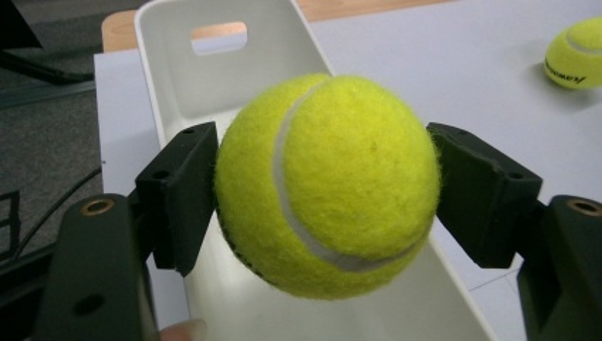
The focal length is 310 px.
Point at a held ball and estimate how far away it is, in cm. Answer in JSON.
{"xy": [327, 186], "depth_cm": 6.0}
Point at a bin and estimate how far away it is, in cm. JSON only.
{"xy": [234, 64], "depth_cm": 24.0}
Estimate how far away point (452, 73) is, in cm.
32.0
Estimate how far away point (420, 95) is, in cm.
30.0
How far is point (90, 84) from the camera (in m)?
1.131
